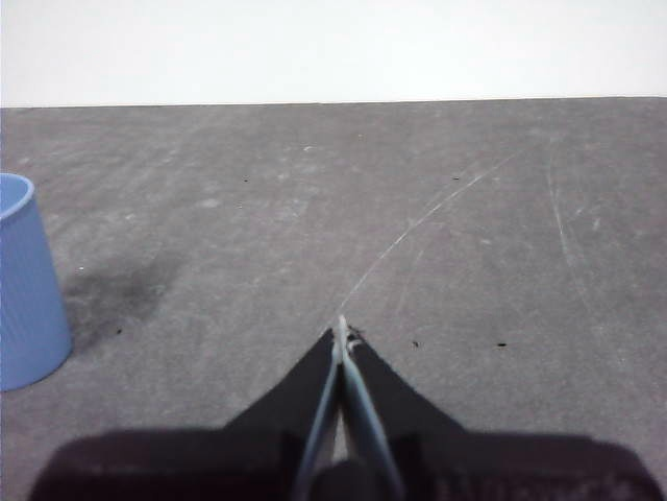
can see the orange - no
